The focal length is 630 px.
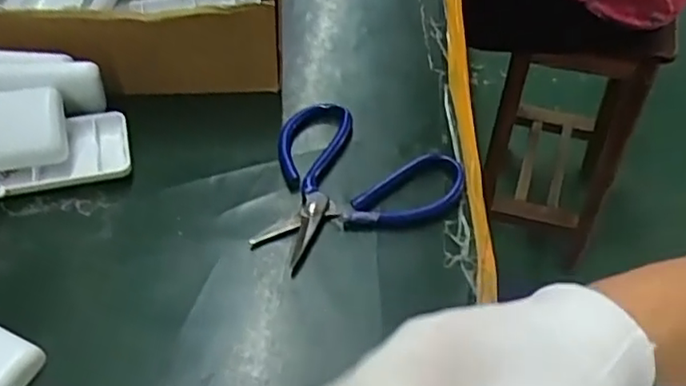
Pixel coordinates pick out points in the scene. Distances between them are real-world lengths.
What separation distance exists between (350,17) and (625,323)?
32.6cm

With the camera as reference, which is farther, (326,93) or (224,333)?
(326,93)

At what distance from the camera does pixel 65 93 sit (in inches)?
14.51

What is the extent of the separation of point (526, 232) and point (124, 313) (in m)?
0.968

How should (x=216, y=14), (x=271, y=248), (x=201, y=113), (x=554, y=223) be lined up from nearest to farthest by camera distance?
(x=271, y=248), (x=216, y=14), (x=201, y=113), (x=554, y=223)

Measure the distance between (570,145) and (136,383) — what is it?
1.159m

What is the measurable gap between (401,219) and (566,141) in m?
1.023

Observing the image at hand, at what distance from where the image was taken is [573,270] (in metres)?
1.219

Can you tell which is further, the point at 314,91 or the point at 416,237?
the point at 314,91

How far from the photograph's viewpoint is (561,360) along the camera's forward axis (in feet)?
0.704

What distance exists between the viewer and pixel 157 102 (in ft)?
1.338

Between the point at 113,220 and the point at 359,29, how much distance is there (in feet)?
0.775

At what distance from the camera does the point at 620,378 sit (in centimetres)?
21.1

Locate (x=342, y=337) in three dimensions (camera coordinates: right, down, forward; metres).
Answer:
(0.000, 0.070, 0.306)

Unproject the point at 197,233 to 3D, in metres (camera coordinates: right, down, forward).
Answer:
(-0.079, 0.022, 0.342)

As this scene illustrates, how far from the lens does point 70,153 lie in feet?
1.202

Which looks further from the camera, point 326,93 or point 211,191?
point 326,93

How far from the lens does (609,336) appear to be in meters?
0.222

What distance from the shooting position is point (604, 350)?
217mm

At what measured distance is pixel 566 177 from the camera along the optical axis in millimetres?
1367

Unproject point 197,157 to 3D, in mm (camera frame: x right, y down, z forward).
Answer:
(-90, -22, 389)

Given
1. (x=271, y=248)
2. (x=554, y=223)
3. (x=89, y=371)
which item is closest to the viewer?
(x=89, y=371)

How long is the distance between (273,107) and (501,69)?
117.4 cm
